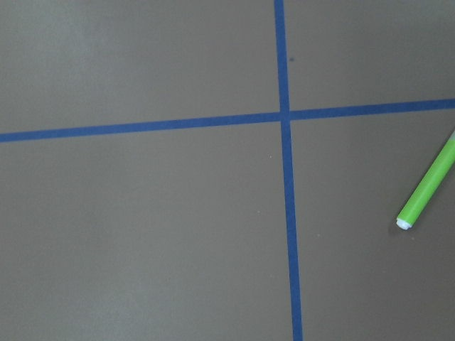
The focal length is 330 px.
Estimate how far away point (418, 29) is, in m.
0.339
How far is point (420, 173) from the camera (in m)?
0.339
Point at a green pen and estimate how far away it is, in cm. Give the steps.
Position in the image: (439, 168)
Edge pixels: (424, 177), (438, 186)
Size in pixels = √((438 - 424)² + (186 - 177)²) = 17 px
Real size ≈ 1.6 cm
Depth = focal length × real size / size in pixels = 330 × 1.6 / 17 = 31.1 cm
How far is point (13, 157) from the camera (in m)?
0.390
